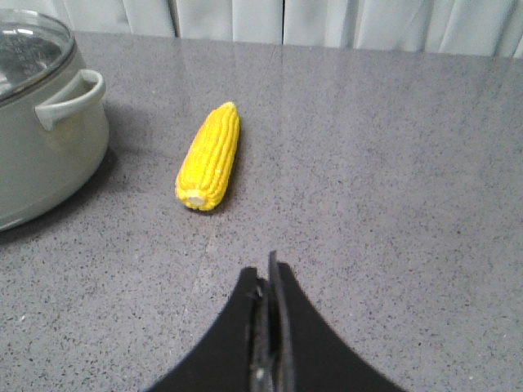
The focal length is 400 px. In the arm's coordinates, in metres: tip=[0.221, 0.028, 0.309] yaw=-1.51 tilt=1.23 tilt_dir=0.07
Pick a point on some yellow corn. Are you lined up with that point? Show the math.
Yellow corn: pixel (202, 180)
Spot straight below the gripper: below the image
Gap right in the image ≈ -0.065 m
Gap up in the image ≈ 0.234 m
Image right, in the arm's axes = (cos(yaw), sin(yaw)) = (cos(-1.51), sin(-1.51)) = (0.061, -0.998)
Image up, in the arm's axes = (-sin(yaw), cos(yaw)) = (0.998, 0.061)
Move = gap right * image right + gap up * image up = -0.065 * (0.061, -0.998) + 0.234 * (0.998, 0.061) = (0.230, 0.079) m
Goal = tip + move = (0.221, 0.028) + (0.230, 0.079) = (0.451, 0.107) m
Distance to move = sqrt(0.230^2 + 0.079^2) = 0.243 m
Lined up (within 0.02 m)? 0.243 >= 0.02, so no
